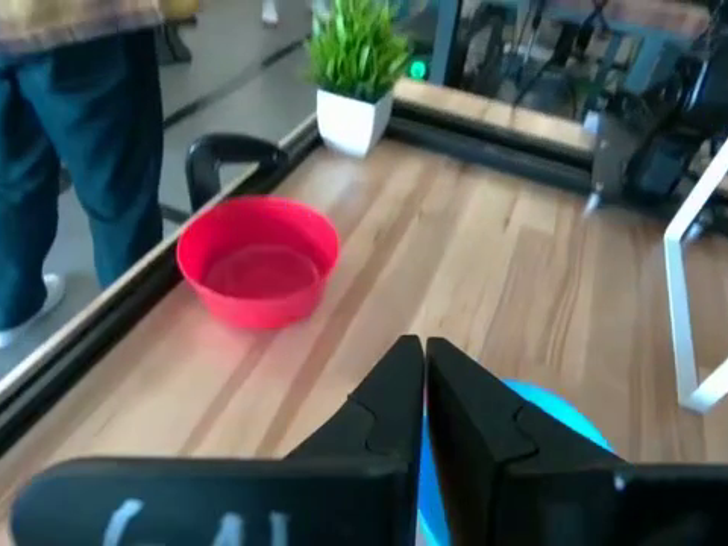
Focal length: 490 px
**Question:** Work out how far the spot at (668, 469) is from the camera's viewpoint. [millimeters] Return JSON.
**Answer:** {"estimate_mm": 34}

**Question:** Say how far the plant located at (357, 69) is from the spot at (463, 508). [millimeters] Return JSON.
**Answer:** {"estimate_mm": 484}

**Question:** Is the spot at (163, 331) or the plant located at (357, 69) the nearer one? Return JSON.
**Answer:** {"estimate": "spot at (163, 331)"}

**Question:** From the camera, how far is the spot at (463, 508) (millimeters)? Return JSON.
**Answer:** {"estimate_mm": 75}

**Question:** From the camera, how far is the spot at (125, 294) (millimeters)? Return JSON.
**Answer:** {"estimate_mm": 368}

**Question:** From the camera, how far is the spot at (630, 348) (millimeters)? Return JSON.
**Answer:** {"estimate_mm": 392}

**Question:** Which of the two, the spot at (725, 116) or the spot at (554, 144), is further from the camera? Return JSON.
**Answer:** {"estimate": "spot at (554, 144)"}

